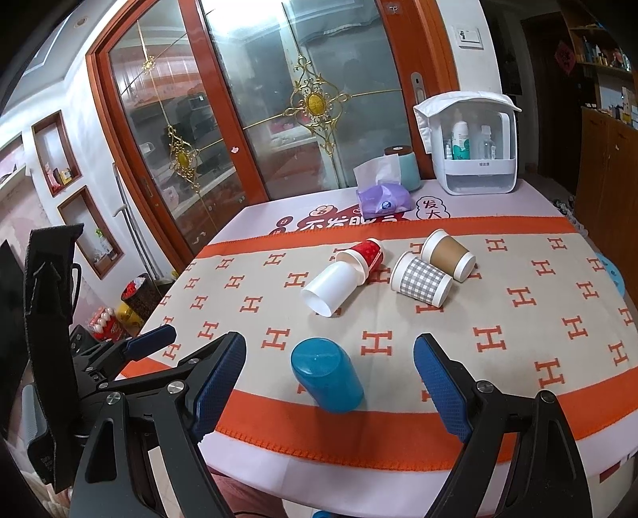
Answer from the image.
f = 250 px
Switching sharp focus from the purple tissue pack to the white cup located at <326, 292>, should the focus distance move nearer or farther? nearer
Suppose the blue plastic cup located at <322, 365> and the purple tissue pack were shifted, keeping their distances from the camera, so it looked straight through both. Which would be at the back, the purple tissue pack or the blue plastic cup located at <322, 365>? the purple tissue pack
